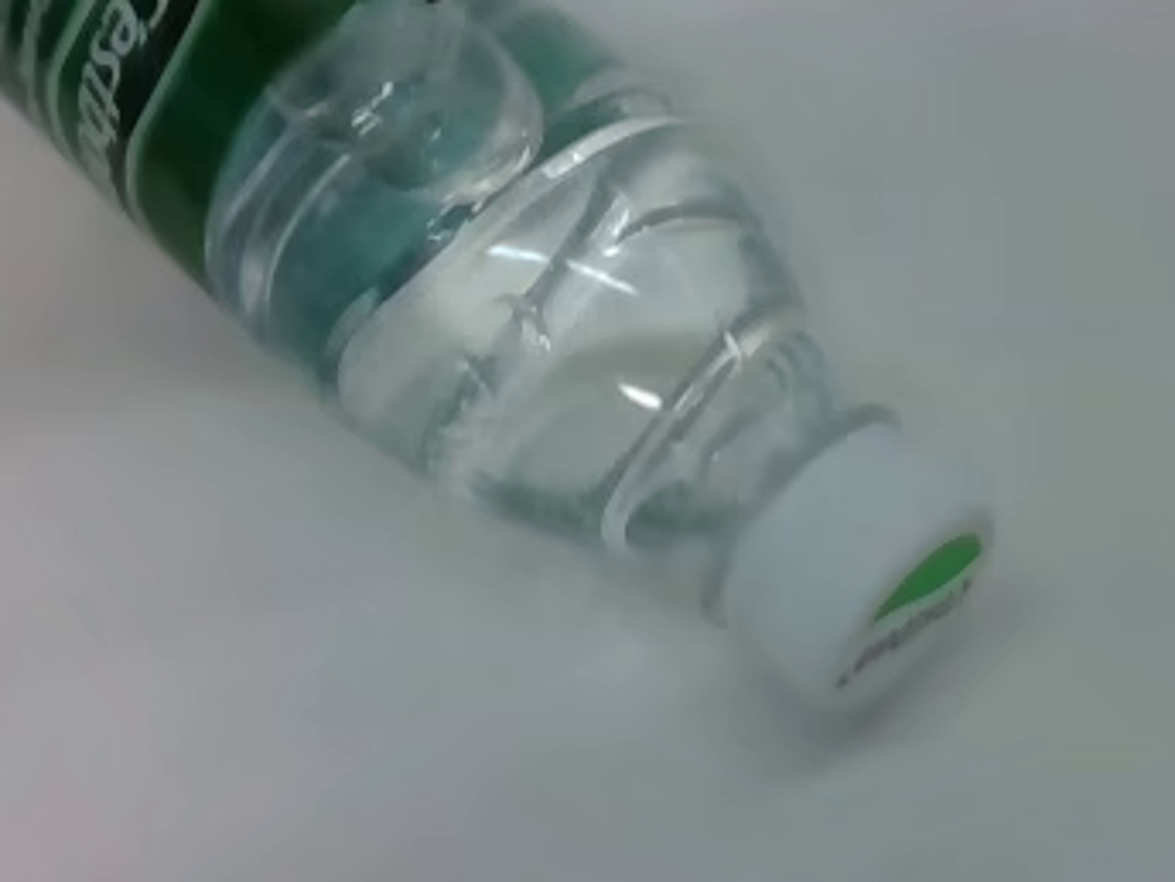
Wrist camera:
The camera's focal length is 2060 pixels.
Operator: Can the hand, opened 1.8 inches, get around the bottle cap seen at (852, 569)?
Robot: yes
